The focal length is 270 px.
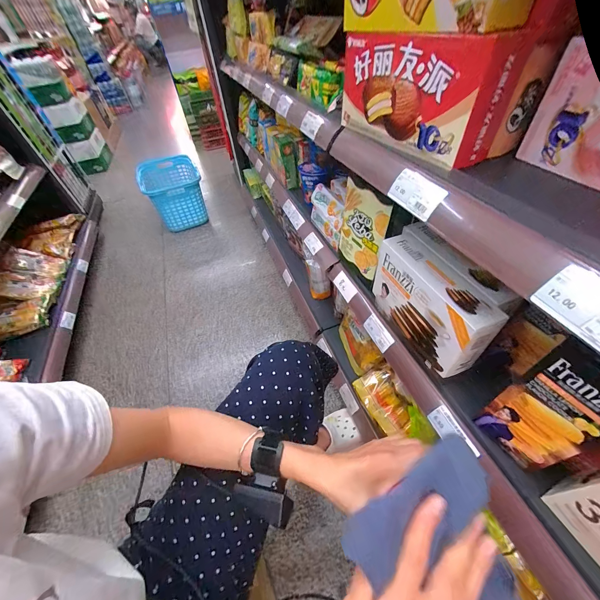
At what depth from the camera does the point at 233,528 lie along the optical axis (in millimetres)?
346

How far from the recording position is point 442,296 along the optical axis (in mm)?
384

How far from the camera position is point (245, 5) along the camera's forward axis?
71.8 cm

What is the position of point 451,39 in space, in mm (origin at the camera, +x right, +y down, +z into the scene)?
(150, -258, 269)

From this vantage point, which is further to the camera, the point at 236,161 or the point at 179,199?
the point at 236,161

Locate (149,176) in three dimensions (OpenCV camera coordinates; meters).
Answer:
(-0.896, -0.734, 1.622)

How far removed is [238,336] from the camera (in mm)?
1036

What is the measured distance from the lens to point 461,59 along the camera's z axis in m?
0.267

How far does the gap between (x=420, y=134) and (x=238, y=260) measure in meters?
1.138

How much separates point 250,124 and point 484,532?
1429mm

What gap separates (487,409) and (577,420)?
0.328 feet

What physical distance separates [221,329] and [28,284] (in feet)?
2.371

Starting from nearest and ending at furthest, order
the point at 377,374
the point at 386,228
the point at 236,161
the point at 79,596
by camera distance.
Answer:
the point at 79,596
the point at 386,228
the point at 377,374
the point at 236,161

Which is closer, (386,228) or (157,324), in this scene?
(386,228)

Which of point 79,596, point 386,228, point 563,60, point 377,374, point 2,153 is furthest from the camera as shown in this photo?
point 2,153

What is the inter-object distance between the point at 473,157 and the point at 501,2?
0.418 feet

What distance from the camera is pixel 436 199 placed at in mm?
307

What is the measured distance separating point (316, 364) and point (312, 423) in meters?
0.087

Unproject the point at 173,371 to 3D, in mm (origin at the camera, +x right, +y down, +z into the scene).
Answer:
(-434, 245, 938)

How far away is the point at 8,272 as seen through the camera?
0.992 m

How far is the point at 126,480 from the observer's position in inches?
28.97

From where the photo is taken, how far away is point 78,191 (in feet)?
5.363

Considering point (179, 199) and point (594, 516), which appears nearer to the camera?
point (594, 516)
